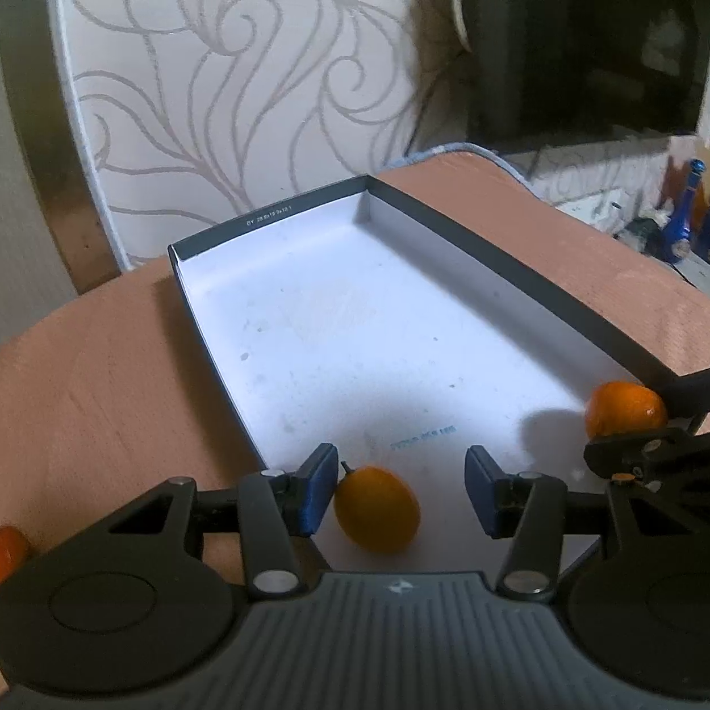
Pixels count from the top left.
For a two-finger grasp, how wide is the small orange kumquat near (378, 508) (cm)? I'd put it at 3.4 centimeters.
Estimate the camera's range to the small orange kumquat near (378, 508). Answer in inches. That's 5.5 inches.
